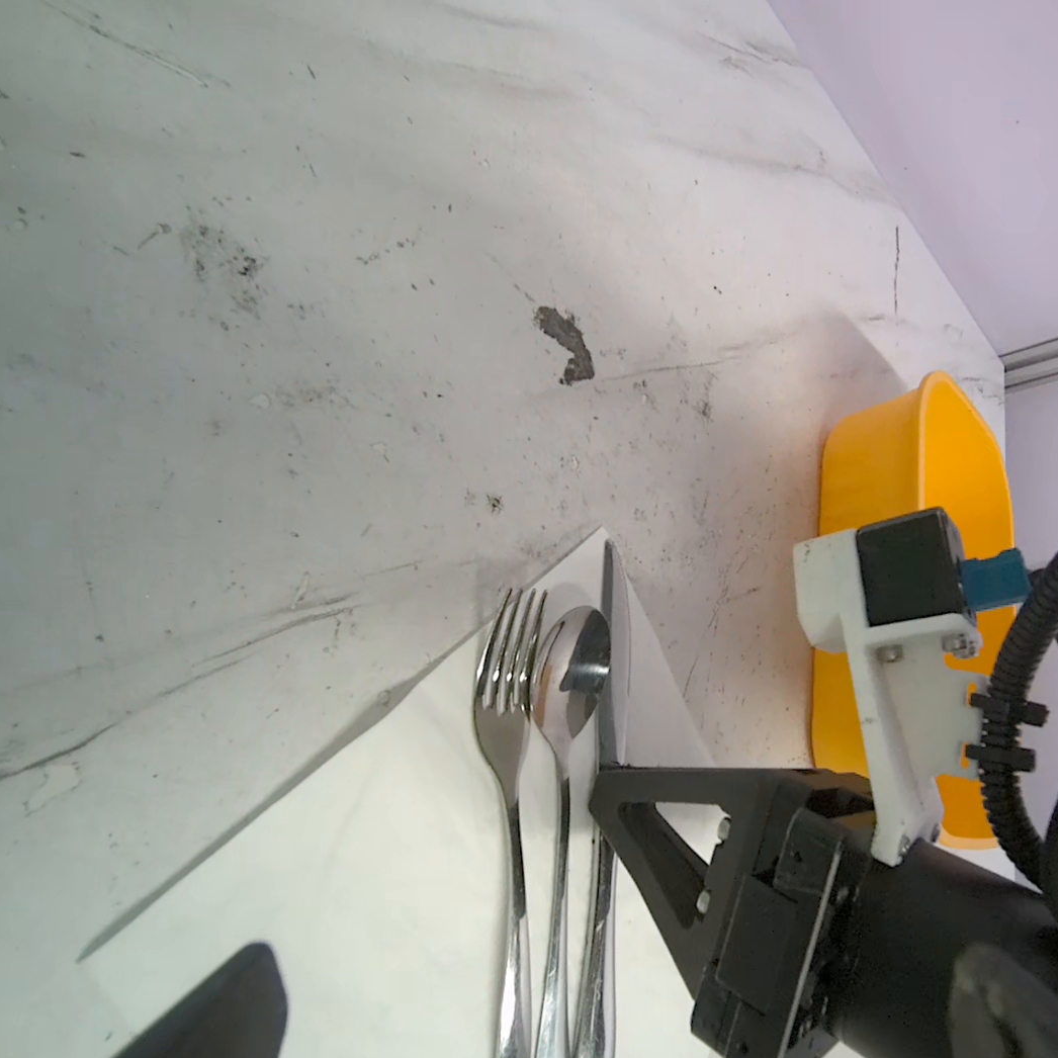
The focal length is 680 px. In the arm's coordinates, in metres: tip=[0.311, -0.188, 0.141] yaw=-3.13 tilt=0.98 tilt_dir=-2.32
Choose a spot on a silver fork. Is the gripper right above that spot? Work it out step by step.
Silver fork: at (506, 659)
Where the gripper would land: (281, 874)
Gap right in the image: about 0.068 m
Gap up in the image: about 0.056 m
Image right, in the arm's axes = (cos(yaw), sin(yaw)) = (cos(-3.13), sin(-3.13)) = (-1.000, -0.012)
Image up, in the arm's axes = (-sin(yaw), cos(yaw)) = (0.012, -1.000)
Move = gap right * image right + gap up * image up = 0.068 * (-1.000, -0.012) + 0.056 * (0.012, -1.000) = (-0.067, -0.057) m
Target = tip + move = (0.311, -0.188) + (-0.067, -0.057) = (0.244, -0.245) m
Length of the move = sqrt((-0.067)^2 + (-0.057)^2) = 0.088 m
Lined up (within 0.02 m)? 0.088 >= 0.02, so no
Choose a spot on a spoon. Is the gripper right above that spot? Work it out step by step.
Spoon: at (574, 676)
Where the gripper would land: (281, 874)
Gap right in the image: about 0.097 m
Gap up in the image: about 0.053 m
Image right, in the arm's axes = (cos(yaw), sin(yaw)) = (cos(-3.13), sin(-3.13)) = (-1.000, -0.012)
Image up, in the arm's axes = (-sin(yaw), cos(yaw)) = (0.012, -1.000)
Move = gap right * image right + gap up * image up = 0.097 * (-1.000, -0.012) + 0.053 * (0.012, -1.000) = (-0.096, -0.054) m
Target = tip + move = (0.311, -0.188) + (-0.096, -0.054) = (0.215, -0.242) m
Length of the move = sqrt((-0.096)^2 + (-0.054)^2) = 0.110 m
Lined up (within 0.02 m)? 0.110 >= 0.02, so no
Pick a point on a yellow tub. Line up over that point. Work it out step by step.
Yellow tub: at (910, 457)
Where the gripper would land: (281, 874)
Gap right in the image: about 0.270 m
Gap up in the image: about 0.162 m
Image right, in the arm's axes = (cos(yaw), sin(yaw)) = (cos(-3.13), sin(-3.13)) = (-1.000, -0.012)
Image up, in the arm's axes = (-sin(yaw), cos(yaw)) = (0.012, -1.000)
Move = gap right * image right + gap up * image up = 0.270 * (-1.000, -0.012) + 0.162 * (0.012, -1.000) = (-0.268, -0.165) m
Target = tip + move = (0.311, -0.188) + (-0.268, -0.165) = (0.043, -0.353) m
Length of the move = sqrt((-0.268)^2 + (-0.165)^2) = 0.315 m
Lined up already (within 0.02 m)? 0.315 >= 0.02, so no
